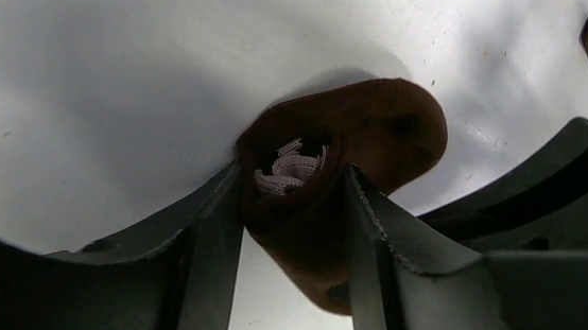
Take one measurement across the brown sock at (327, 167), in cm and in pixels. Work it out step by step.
Physical size ≈ 7.5 cm
Endpoints: (274, 259), (379, 79)
Size in pixels = √((379 − 274)² + (259 − 79)²) = 208 px
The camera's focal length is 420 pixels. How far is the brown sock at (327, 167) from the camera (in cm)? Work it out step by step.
Distance = focal length × physical size ÷ size in pixels = 420 × 7.5 ÷ 208 = 15.1 cm
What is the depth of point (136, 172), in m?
0.127
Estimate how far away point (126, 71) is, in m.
0.113
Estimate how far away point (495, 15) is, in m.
0.214
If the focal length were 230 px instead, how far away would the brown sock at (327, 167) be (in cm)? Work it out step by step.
Distance = focal length × physical size ÷ size in pixels = 230 × 7.5 ÷ 208 = 8.3 cm
